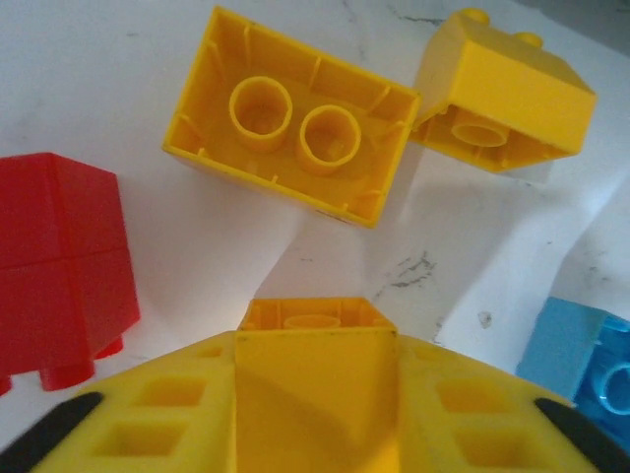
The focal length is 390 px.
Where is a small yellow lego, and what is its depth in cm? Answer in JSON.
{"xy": [506, 105], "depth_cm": 7.8}
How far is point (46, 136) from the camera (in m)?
0.096
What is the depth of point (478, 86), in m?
0.077
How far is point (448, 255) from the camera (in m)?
0.110
